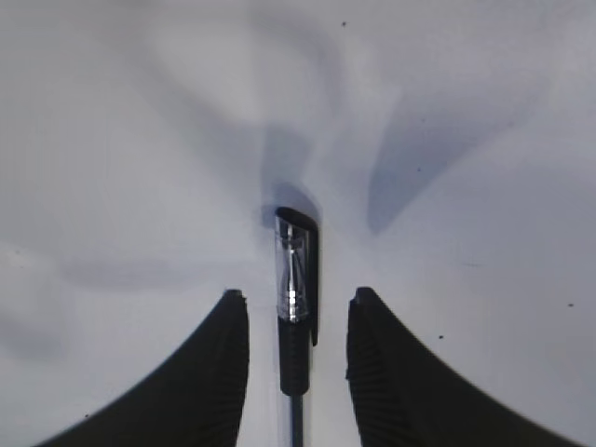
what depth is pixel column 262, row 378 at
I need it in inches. 6.6 inches
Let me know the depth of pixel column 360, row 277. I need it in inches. 5.8 inches
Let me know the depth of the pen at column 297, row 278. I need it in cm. 14.1 centimetres
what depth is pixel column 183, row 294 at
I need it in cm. 15.5 centimetres
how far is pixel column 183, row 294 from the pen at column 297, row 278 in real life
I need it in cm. 4.2 centimetres
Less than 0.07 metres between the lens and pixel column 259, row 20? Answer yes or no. no
